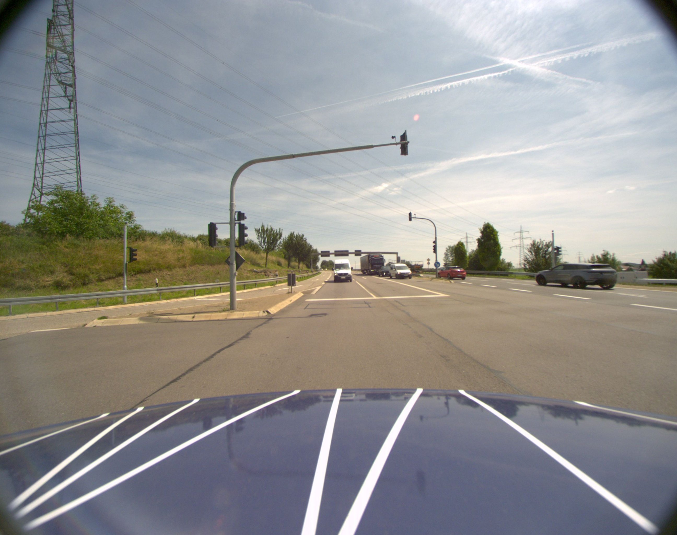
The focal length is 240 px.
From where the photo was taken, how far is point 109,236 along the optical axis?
66.7 feet

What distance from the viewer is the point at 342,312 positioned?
8879mm

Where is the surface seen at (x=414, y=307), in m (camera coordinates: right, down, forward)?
(2.96, 1.50, 9.48)

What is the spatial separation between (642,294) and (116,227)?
40.3 m

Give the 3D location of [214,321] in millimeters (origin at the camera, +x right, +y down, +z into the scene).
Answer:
(-4048, 1648, 7666)

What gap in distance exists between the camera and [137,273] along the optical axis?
17279mm

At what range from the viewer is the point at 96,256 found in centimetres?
1739

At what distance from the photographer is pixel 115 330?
23.1 feet

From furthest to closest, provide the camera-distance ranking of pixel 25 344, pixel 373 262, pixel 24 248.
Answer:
1. pixel 373 262
2. pixel 24 248
3. pixel 25 344

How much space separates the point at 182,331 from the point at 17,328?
22.8 ft

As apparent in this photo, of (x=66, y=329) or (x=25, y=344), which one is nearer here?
(x=25, y=344)

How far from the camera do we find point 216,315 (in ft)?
27.2

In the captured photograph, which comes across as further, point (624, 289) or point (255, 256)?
point (255, 256)

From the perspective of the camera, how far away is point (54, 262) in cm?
1570

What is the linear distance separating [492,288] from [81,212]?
31787 mm

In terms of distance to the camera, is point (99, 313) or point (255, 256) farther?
point (255, 256)

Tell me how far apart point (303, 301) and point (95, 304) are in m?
11.4

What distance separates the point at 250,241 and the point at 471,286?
3232 centimetres

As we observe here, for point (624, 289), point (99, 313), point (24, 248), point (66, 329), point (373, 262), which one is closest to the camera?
point (66, 329)

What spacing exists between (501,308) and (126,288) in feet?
70.5

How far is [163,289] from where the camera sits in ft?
47.3

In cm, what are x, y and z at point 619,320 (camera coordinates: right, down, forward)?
(796, 142, 676)

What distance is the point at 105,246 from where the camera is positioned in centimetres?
1868
